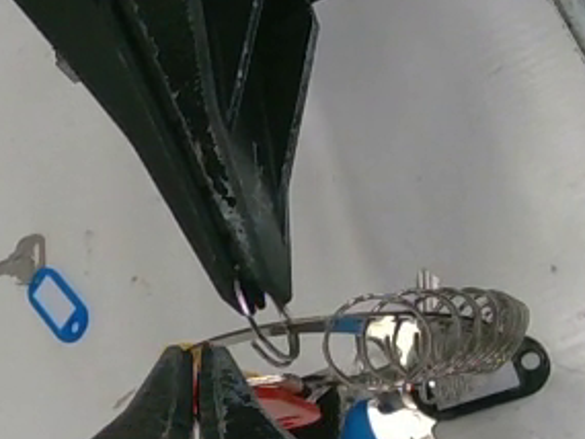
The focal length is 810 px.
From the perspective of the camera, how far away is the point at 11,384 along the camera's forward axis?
39.8 centimetres

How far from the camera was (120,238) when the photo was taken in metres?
0.39

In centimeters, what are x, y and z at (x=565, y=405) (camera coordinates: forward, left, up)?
(27.8, -9.1, -6.3)

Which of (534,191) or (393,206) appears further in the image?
(393,206)

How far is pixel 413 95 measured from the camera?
34.2 cm

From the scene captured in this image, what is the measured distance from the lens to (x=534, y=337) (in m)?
0.29

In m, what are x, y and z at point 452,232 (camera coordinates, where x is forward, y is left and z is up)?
(0.315, -0.060, -0.005)

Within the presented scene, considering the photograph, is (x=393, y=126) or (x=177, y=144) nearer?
(x=177, y=144)

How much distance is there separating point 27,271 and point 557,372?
267 millimetres

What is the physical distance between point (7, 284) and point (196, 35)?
0.31 m

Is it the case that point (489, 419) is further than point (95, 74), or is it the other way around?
point (489, 419)

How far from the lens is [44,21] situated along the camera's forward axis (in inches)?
6.03

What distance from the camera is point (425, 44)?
0.35m

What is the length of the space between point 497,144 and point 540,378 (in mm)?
91

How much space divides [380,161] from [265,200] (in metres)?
0.17

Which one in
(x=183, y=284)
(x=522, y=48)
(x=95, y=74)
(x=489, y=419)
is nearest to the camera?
(x=95, y=74)

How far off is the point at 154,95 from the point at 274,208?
36mm

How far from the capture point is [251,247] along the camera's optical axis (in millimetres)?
161

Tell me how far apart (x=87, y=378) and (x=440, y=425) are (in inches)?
6.78

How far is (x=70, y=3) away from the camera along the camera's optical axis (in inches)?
5.94

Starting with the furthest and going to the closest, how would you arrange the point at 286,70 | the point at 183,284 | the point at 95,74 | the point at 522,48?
the point at 183,284 > the point at 522,48 > the point at 286,70 > the point at 95,74

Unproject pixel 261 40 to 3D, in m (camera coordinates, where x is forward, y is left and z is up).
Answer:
(0.200, 0.008, 0.044)

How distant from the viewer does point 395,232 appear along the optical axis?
1.069ft
